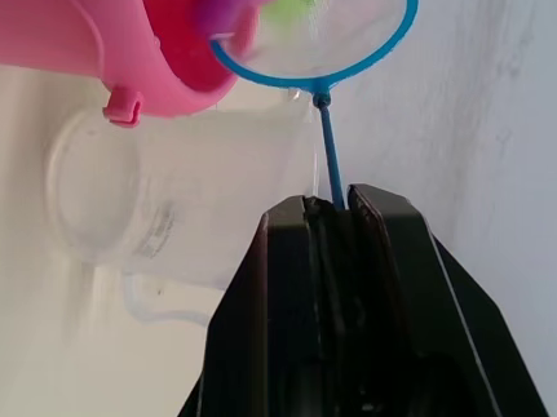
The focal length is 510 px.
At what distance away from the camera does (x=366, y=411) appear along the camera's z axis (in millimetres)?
65

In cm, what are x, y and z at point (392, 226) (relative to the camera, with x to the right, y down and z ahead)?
(1.6, 0.3, 6.9)

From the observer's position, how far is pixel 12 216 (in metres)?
0.216

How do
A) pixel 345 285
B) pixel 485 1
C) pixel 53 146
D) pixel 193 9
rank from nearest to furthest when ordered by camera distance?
pixel 345 285
pixel 193 9
pixel 53 146
pixel 485 1

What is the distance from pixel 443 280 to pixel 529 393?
0.017 meters

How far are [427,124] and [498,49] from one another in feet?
0.423

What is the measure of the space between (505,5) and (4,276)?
2.146 feet

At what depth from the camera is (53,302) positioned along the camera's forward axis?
0.806 feet

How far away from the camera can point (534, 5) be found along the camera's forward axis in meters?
0.636

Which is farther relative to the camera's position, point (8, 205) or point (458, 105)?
point (458, 105)

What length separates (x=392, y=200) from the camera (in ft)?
0.256

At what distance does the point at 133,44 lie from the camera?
0.135 m

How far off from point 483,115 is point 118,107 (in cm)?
63.0

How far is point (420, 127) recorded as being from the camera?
2.290 feet

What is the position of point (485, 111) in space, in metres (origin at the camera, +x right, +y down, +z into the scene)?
(0.278, -0.130, 0.677)

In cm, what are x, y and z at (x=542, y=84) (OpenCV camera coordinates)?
(34.4, -16.2, 65.5)

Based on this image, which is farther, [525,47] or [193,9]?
[525,47]

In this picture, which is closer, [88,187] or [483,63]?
[88,187]

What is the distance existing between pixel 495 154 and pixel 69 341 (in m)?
0.608

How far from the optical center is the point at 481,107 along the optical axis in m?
0.677

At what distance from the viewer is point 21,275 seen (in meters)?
0.226

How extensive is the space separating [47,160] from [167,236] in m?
0.065

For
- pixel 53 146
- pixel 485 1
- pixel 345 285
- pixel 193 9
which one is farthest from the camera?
pixel 485 1
